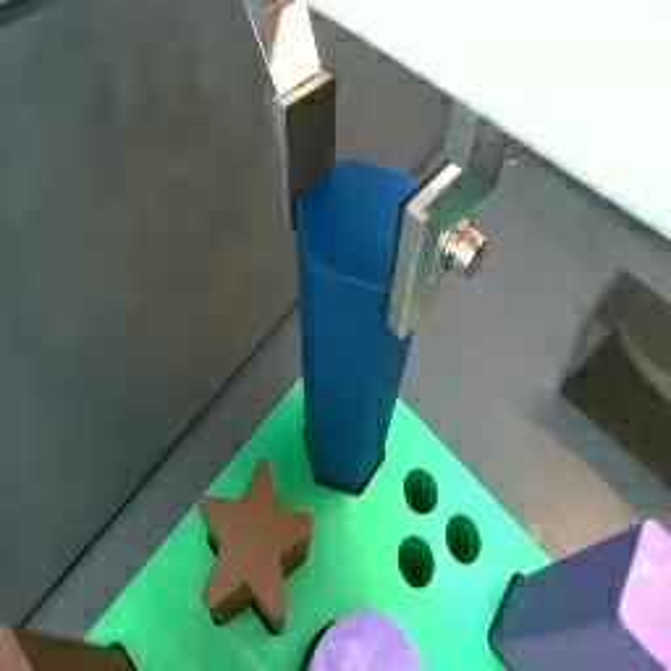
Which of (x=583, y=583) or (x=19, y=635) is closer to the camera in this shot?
(x=19, y=635)

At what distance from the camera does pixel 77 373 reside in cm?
24.7

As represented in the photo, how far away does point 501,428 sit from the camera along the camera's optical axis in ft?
1.095

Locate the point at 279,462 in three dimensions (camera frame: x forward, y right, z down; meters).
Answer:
(0.251, -0.029, 0.057)

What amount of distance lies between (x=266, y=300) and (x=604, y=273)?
34.7cm

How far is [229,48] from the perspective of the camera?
298 millimetres

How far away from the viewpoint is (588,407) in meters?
0.342

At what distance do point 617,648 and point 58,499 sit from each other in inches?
11.25

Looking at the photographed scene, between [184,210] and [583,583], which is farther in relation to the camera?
[184,210]

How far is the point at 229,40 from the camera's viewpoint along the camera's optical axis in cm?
29.8

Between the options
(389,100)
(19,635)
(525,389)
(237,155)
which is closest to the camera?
(19,635)

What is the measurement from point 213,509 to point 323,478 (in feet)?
0.240

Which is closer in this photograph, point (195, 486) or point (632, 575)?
point (632, 575)

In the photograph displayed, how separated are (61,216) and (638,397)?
406 millimetres

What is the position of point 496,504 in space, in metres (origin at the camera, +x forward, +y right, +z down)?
(0.253, 0.105, 0.077)

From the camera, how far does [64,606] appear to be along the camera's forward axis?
250 millimetres

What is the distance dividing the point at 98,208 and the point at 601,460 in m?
0.397

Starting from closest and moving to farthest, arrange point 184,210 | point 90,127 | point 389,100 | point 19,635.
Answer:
1. point 19,635
2. point 90,127
3. point 184,210
4. point 389,100

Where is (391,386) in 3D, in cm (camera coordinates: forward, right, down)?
(18.8, 2.9, 1.7)

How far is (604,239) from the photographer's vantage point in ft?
1.450

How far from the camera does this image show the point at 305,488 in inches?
9.68

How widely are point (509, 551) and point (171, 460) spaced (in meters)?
0.228

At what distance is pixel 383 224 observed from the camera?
5.89 inches
